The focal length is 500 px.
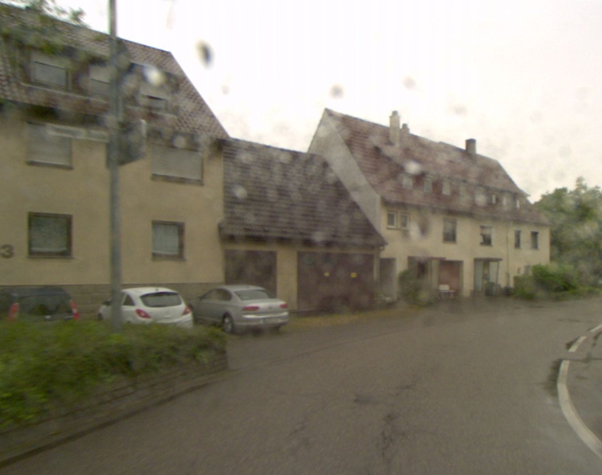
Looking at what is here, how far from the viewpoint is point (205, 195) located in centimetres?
1951

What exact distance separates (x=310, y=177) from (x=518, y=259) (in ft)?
53.7

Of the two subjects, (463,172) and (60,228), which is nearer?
(60,228)

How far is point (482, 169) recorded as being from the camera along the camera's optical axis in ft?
120

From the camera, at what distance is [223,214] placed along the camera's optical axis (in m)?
19.8

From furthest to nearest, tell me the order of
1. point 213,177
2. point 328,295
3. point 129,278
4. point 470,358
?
point 328,295 > point 213,177 > point 129,278 > point 470,358

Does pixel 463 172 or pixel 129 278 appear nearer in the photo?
pixel 129 278

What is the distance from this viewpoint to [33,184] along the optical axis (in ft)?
53.4

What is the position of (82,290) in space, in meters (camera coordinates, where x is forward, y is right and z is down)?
(16.79, -6.97, 1.78)

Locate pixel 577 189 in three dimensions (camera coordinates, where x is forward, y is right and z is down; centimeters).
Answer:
(4225, 2449, -427)

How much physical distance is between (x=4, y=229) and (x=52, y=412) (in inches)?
497

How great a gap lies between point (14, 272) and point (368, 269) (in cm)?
1472

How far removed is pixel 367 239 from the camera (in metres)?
24.3

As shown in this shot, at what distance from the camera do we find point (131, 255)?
701 inches

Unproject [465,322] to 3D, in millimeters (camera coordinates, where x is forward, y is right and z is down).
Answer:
(17139, 5979, 3056)

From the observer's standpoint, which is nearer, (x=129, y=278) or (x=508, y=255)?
(x=129, y=278)

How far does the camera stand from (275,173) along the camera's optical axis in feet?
82.5

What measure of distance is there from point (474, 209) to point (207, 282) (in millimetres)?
18256

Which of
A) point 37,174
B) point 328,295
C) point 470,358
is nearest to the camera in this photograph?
point 470,358

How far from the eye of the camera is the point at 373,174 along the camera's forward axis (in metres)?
27.7

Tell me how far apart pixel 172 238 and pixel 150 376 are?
42.7 ft

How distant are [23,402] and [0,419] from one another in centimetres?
36

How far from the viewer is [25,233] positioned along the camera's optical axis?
1606 cm
